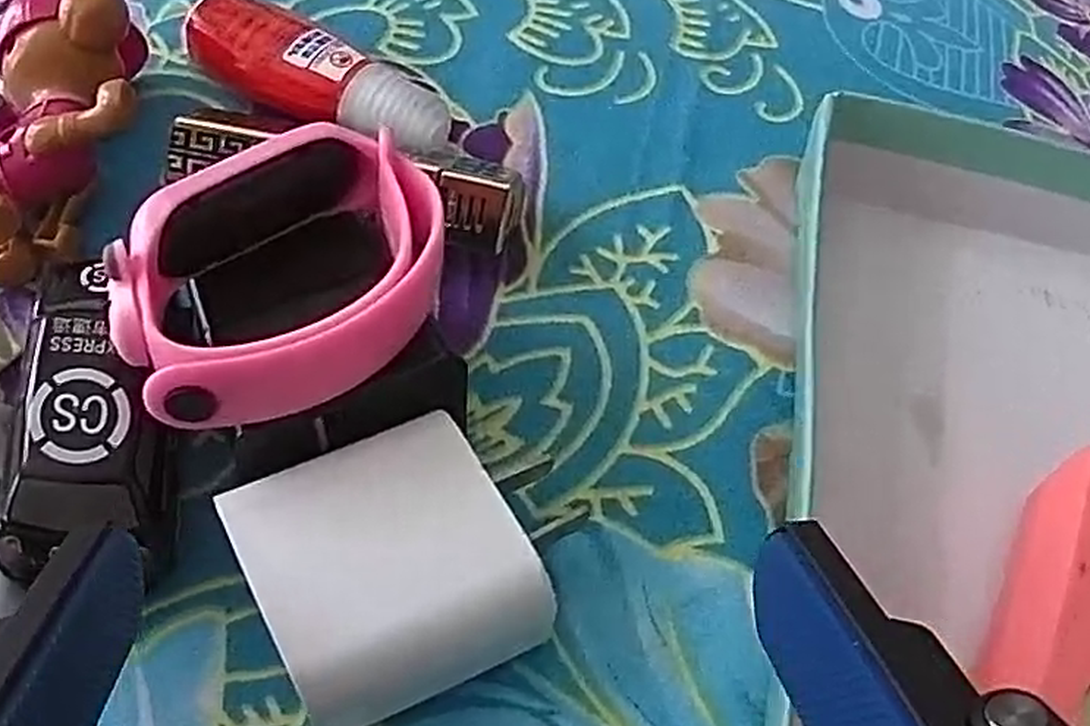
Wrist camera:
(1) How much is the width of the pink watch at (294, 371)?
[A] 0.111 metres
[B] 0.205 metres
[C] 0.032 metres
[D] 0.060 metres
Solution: D
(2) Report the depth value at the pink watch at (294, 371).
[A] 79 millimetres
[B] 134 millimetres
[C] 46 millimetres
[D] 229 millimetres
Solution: B
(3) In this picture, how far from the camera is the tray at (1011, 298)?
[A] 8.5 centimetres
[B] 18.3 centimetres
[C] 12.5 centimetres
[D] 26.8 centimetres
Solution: B
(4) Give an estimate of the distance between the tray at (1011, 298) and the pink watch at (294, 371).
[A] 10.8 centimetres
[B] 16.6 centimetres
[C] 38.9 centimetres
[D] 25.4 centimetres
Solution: B
